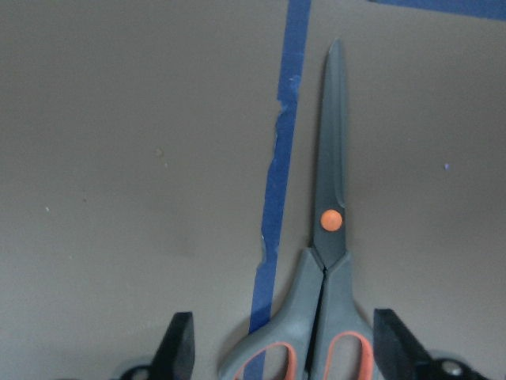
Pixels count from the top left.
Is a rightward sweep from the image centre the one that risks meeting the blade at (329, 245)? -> yes
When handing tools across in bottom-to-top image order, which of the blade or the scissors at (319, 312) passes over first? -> the scissors
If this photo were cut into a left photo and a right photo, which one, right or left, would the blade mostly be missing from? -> left
